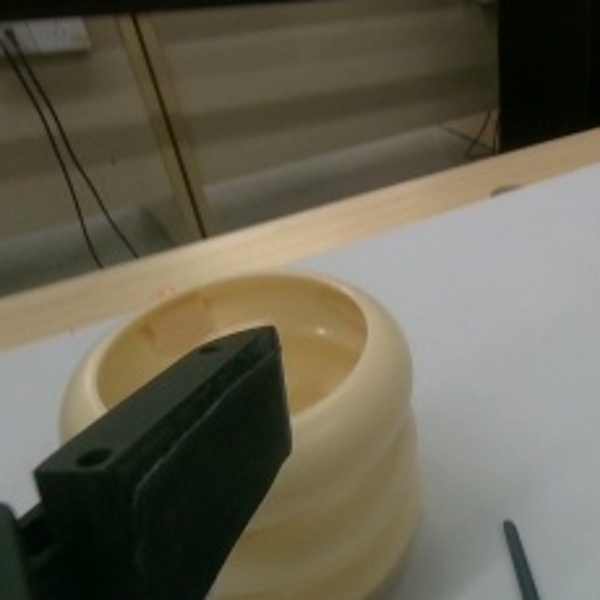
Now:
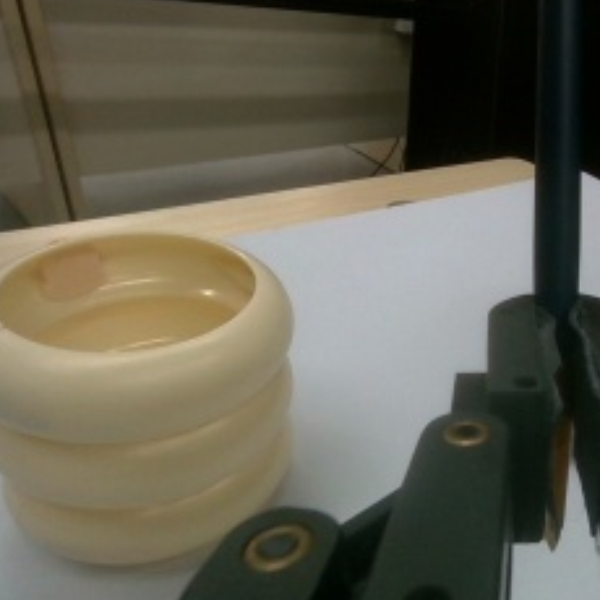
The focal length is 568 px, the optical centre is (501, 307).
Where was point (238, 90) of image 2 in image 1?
[333, 84]
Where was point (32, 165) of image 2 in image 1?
[163, 181]
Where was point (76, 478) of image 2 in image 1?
hidden
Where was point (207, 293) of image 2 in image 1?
[319, 331]
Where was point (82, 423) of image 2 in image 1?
hidden
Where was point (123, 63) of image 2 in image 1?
[229, 74]
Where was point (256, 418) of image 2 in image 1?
[382, 480]
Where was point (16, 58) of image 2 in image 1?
[141, 83]
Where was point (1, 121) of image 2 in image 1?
[134, 143]
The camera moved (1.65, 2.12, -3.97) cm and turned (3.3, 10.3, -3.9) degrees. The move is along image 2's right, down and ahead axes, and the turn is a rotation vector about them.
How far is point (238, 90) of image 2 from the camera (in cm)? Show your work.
In image 1: (333, 84)
Lens distortion: small
Without the rotation = (333, 84) rotated by (-3.3, -10.3, 3.9) degrees = (236, 92)
Shift in x = 236 - 238 = -2 px, too small to triangulate
Estimated depth ≈ 144.6 cm
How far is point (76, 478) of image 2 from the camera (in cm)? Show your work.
In image 1: hidden, so can't triangulate
Estimated depth ≈ 18.0 cm
